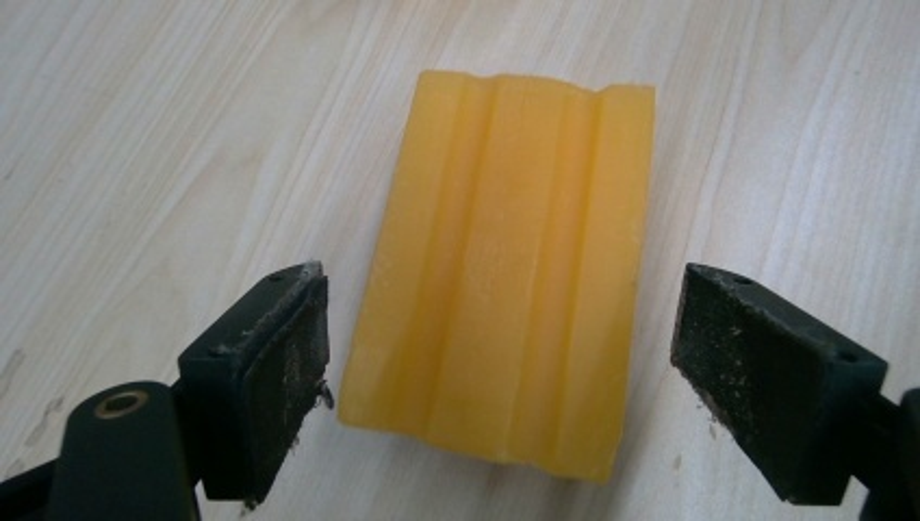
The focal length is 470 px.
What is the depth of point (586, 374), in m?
0.113
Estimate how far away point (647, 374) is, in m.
0.141
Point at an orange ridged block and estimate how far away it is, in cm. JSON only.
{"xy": [487, 370], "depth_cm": 11.7}
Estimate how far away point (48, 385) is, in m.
0.169
